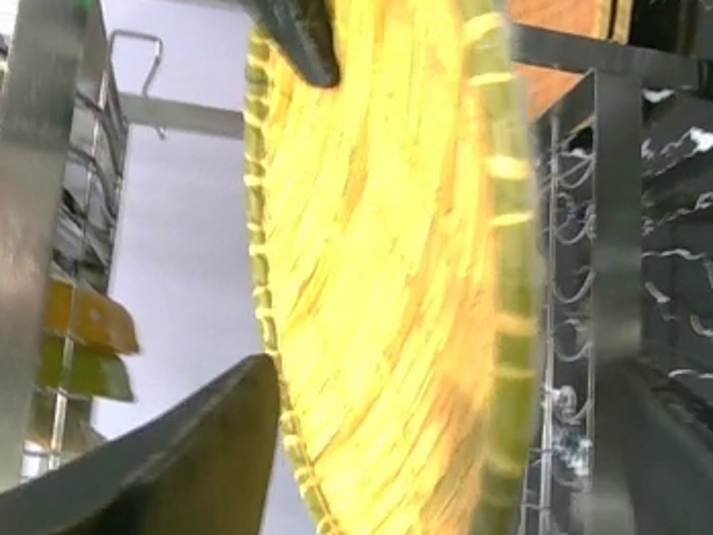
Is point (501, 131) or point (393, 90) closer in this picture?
point (501, 131)

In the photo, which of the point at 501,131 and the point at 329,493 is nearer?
the point at 501,131

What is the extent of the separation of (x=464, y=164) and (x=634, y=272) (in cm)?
29.6

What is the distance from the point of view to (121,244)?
0.733m

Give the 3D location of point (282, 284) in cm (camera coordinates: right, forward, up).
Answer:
(-2.3, 26.0, -0.6)

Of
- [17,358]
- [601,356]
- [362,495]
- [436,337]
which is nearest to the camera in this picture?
[436,337]

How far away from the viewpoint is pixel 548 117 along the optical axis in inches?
20.73

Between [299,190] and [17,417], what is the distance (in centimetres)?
18.7

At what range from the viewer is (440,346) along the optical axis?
0.172 m

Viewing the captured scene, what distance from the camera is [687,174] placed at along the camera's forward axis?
1.520ft

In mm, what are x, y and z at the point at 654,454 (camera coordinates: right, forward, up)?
(46, 119, -29)

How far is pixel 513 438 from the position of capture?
11.5cm

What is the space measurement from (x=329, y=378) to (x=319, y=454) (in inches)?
0.89

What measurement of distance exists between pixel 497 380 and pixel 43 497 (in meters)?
0.059

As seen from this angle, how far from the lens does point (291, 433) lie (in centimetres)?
25.1

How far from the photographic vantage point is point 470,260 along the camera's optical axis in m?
0.152

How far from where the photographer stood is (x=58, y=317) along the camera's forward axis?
0.410 m
